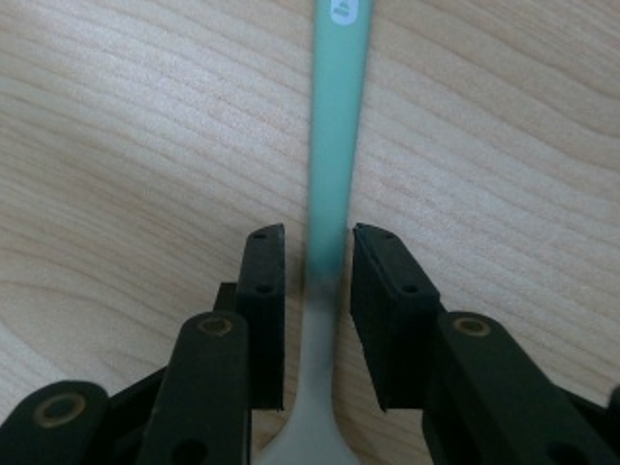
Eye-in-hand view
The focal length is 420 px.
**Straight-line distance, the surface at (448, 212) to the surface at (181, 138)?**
3.0 in

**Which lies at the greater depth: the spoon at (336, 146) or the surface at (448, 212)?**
The surface at (448, 212)

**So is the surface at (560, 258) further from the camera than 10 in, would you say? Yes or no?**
No

